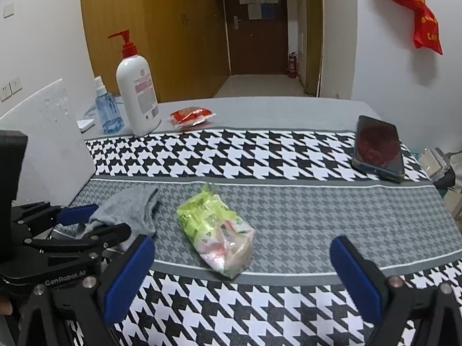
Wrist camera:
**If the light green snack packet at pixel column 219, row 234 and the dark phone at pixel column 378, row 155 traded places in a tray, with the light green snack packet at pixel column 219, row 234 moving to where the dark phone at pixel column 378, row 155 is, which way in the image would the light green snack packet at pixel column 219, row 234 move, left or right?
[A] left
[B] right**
B

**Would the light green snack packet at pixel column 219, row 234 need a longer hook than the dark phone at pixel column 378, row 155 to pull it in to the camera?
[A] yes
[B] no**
B

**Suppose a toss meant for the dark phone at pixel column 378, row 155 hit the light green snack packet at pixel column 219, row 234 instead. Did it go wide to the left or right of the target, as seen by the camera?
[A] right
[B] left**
B

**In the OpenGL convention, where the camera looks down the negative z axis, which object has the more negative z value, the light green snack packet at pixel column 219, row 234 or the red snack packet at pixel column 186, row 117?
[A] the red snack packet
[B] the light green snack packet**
A

